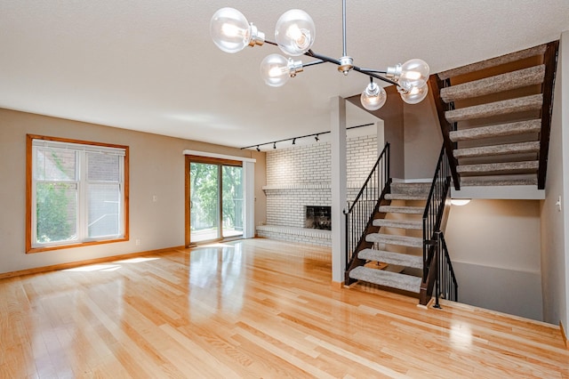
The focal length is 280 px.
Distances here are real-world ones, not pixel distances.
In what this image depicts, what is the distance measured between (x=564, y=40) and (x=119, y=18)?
135 inches

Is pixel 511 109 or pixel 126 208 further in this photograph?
pixel 126 208

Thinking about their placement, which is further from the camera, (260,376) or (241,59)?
(241,59)

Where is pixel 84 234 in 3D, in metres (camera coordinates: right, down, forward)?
(-3.53, 0.79, 4.94)

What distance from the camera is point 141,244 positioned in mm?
5625

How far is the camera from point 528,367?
6.48 ft

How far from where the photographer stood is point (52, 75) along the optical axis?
2982 millimetres

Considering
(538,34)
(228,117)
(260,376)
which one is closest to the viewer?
(260,376)

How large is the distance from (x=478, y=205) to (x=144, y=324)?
5321 mm

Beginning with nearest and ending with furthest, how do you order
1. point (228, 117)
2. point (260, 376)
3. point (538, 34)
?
point (260, 376) → point (538, 34) → point (228, 117)

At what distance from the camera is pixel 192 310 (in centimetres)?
295

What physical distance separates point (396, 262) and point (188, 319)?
8.17ft

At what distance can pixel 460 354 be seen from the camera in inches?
84.4

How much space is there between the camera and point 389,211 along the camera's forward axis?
423cm

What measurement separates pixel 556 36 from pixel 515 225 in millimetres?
3326

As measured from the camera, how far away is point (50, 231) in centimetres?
458

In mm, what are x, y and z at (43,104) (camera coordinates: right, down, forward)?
(-3391, -1193, 3939)

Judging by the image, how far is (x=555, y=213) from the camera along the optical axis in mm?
2672

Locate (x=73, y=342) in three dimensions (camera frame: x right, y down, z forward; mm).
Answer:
(-1769, 1277, 2350)

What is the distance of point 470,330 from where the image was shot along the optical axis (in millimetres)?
2516

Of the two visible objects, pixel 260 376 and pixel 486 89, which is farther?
pixel 486 89

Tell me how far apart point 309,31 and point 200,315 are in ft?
8.93

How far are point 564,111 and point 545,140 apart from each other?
908mm
